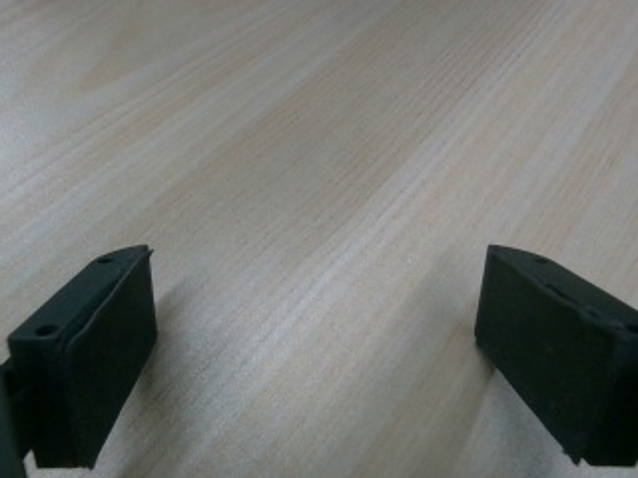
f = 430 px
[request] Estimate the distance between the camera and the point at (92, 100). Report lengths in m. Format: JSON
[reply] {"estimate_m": 0.137}
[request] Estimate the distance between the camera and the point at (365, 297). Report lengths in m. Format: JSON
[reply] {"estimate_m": 0.112}
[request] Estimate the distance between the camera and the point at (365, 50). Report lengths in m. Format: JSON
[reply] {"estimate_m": 0.159}
